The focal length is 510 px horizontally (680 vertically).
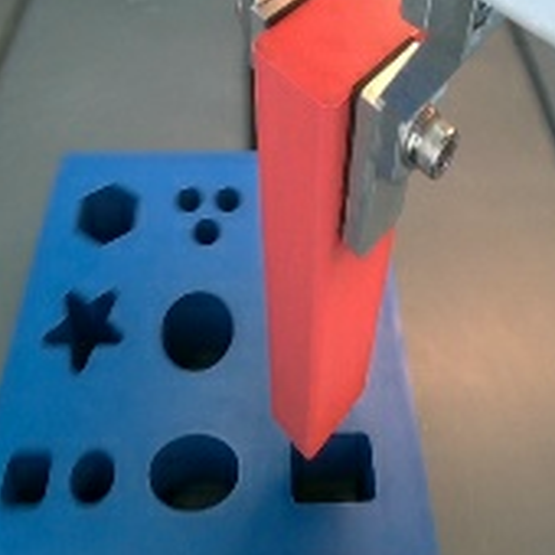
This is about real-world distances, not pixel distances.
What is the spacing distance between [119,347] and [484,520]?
229 mm

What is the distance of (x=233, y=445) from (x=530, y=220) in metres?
0.295

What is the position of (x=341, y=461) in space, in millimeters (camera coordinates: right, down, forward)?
(37, 79, 290)

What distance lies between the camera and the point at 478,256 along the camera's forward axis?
39.8 cm

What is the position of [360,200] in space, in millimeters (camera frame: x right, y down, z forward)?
(22, -15, 137)

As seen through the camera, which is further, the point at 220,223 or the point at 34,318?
the point at 220,223

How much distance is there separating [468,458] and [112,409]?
0.216 meters

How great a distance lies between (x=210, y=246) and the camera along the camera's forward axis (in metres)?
0.333

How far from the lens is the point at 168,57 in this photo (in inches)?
20.43

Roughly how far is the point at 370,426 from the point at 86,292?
0.179 metres

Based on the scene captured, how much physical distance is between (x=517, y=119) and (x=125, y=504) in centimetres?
42.9

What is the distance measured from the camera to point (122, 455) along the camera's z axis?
0.265m

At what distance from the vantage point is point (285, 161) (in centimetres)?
14.2

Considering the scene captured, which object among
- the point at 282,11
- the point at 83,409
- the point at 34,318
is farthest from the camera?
the point at 34,318

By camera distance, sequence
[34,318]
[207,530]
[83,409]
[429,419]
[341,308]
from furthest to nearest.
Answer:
1. [429,419]
2. [34,318]
3. [83,409]
4. [207,530]
5. [341,308]

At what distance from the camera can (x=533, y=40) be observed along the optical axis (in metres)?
0.539

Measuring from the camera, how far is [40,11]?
21.80 inches

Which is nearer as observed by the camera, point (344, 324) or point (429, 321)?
point (344, 324)

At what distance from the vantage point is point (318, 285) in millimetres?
161

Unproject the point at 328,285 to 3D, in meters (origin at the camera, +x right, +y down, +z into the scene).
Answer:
(0.016, 0.002, 0.165)

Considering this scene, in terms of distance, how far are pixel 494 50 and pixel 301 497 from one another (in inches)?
16.59

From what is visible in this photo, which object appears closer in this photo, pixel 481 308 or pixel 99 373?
pixel 99 373

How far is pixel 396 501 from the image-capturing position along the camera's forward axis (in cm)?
25.5
